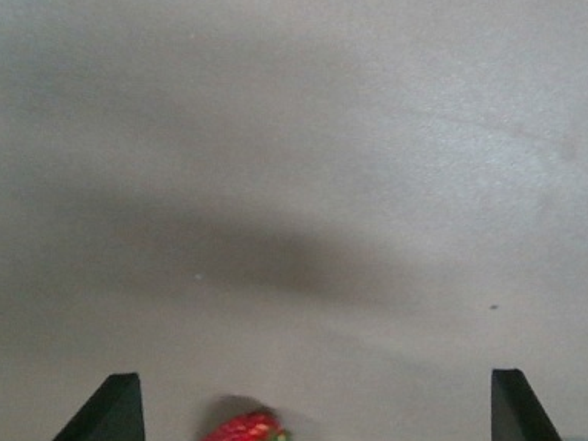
**Looking at this photo, what's the depth of the surface at (426, 341)? Answer in centimeters.**
23.5 centimeters.

**Looking at this photo, what's the depth of the surface at (521, 312)? Answer in centimeters.**
23.2 centimeters.

**Looking at this photo, what's the depth of the surface at (415, 357)? Answer in centimeters.**
23.6 centimeters.

**Looking at this photo, what's the depth of the surface at (469, 291)? Answer in centimeters.**
23.0 centimeters.

**Looking at this photo, what's the depth of the surface at (214, 112)? Answer in centimeters.**
21.9 centimeters.

**Looking at this photo, what's the depth of the surface at (330, 341)? Answer in centimeters.**
23.6 centimeters.

**Give the depth of the surface at (149, 297) relative to the camera. Answer in centimeters.**
23.4 centimeters.

